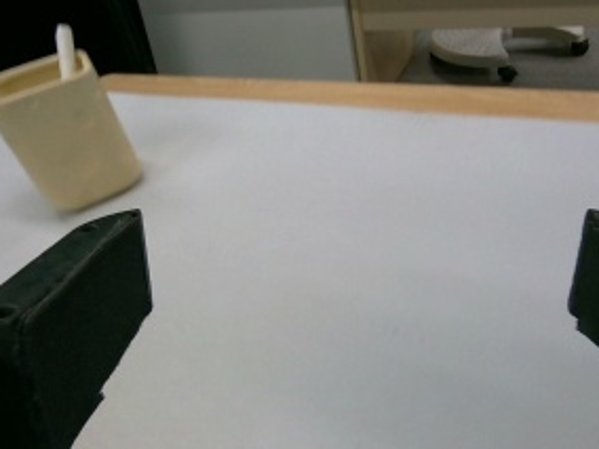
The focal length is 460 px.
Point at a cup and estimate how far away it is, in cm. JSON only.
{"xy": [53, 116], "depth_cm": 34.3}
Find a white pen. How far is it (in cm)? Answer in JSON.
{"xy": [66, 34], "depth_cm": 38.5}
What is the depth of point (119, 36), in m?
1.505
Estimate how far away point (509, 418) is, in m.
0.200
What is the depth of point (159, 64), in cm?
193.3
